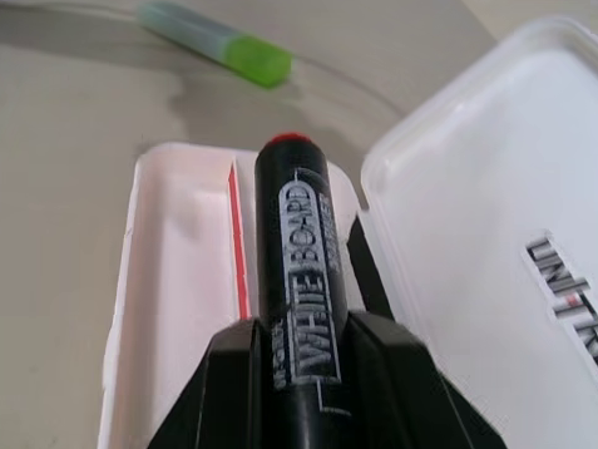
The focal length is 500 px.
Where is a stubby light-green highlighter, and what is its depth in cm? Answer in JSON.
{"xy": [216, 43], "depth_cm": 28.5}
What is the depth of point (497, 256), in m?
0.157
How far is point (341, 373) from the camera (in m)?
0.077
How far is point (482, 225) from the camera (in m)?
0.165
